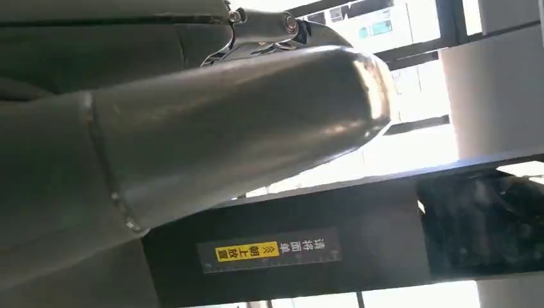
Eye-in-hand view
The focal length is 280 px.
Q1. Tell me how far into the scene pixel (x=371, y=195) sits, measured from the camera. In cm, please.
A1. about 32.6 centimeters

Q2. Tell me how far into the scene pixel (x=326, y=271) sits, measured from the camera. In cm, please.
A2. about 33.8 centimeters

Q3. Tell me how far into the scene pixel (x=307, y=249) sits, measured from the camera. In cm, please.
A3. about 34.1 centimeters

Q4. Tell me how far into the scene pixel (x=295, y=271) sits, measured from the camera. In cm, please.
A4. about 34.5 centimeters

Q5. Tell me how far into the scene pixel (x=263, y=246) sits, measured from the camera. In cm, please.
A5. about 35.0 centimeters

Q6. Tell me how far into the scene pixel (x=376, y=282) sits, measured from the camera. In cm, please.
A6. about 33.0 centimeters

